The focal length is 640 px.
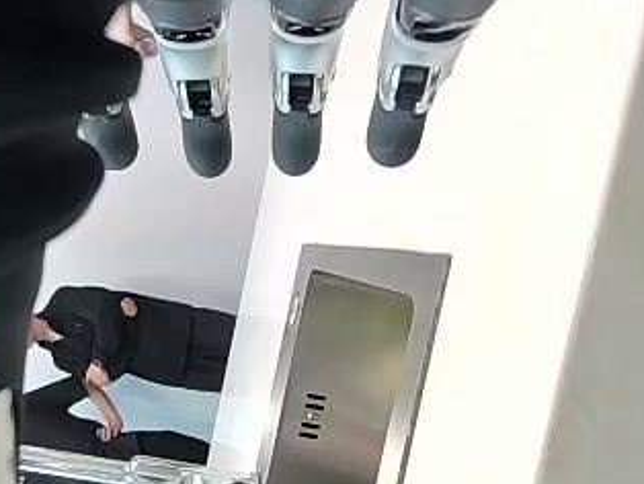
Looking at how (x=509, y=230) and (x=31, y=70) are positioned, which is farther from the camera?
(x=509, y=230)

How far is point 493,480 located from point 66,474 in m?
0.476

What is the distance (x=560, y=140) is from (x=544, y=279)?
0.052 m

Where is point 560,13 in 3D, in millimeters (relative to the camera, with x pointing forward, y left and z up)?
(270, -91, 89)

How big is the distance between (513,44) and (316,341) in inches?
14.23

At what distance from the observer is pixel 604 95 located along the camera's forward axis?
0.233 m

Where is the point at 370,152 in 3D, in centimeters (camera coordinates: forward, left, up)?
(18.8, -1.3, 2.5)

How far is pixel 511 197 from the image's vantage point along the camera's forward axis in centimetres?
27.7

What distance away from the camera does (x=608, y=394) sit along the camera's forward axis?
22.7 centimetres

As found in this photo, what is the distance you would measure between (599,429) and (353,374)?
1.286ft

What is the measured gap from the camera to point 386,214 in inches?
17.11

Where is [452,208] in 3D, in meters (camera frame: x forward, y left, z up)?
(0.329, -0.062, 0.016)

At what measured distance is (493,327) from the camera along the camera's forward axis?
0.881 feet

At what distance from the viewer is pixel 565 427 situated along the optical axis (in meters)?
0.226

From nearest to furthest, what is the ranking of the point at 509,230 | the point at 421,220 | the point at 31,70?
1. the point at 31,70
2. the point at 509,230
3. the point at 421,220

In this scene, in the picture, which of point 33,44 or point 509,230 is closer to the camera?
point 33,44

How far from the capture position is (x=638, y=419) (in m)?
0.229

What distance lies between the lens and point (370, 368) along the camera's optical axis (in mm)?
611

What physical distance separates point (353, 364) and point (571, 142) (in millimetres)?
397

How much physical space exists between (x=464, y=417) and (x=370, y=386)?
343mm

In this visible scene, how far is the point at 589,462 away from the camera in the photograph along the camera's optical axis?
0.747ft

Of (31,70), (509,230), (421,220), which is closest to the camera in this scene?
(31,70)
